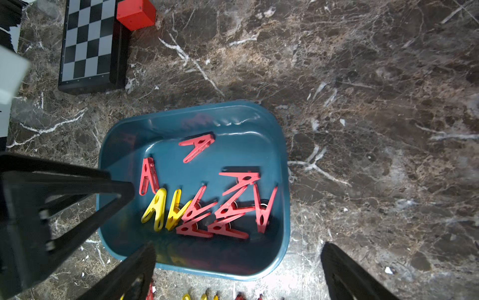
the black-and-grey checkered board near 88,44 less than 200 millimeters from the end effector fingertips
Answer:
no
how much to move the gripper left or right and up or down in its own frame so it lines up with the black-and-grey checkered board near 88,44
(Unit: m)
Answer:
The gripper should go 0.276 meters left and 0.118 meters up.
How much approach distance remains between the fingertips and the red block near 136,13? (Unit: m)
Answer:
0.287 meters more.
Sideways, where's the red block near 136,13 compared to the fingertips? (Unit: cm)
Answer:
For the red block near 136,13: 17.3 centimeters left.
